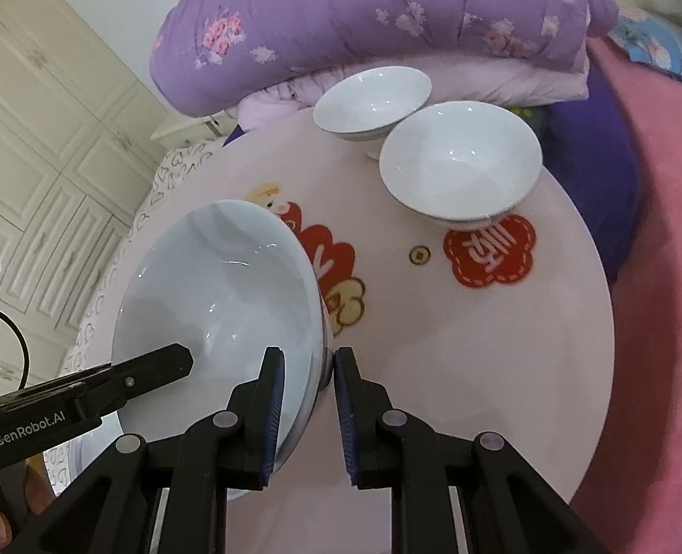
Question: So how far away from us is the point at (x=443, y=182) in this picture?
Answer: Close to 0.222 metres.

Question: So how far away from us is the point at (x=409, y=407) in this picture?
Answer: Close to 0.181 metres.

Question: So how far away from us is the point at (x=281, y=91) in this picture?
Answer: Close to 0.566 metres.

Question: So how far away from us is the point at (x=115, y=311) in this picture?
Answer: Close to 0.340 metres.

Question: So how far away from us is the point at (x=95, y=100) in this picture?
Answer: Close to 1.165 metres.

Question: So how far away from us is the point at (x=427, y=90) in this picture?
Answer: Close to 0.226 metres.

